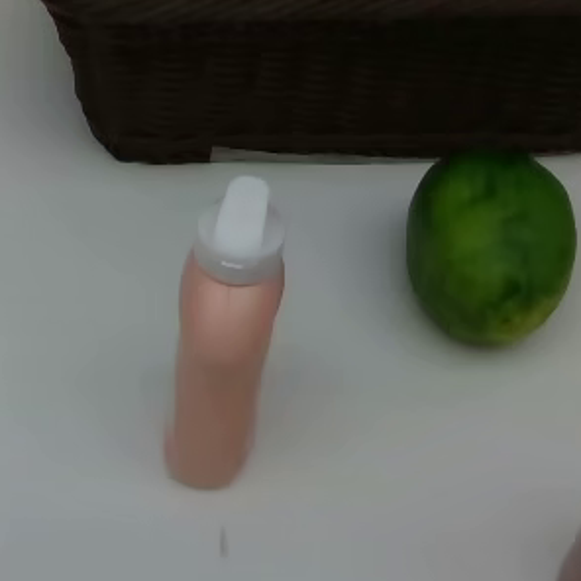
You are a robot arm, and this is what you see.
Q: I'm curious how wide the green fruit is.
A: 6.1 cm
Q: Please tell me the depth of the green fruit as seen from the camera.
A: 43.1 cm
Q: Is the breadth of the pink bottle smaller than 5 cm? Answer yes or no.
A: yes
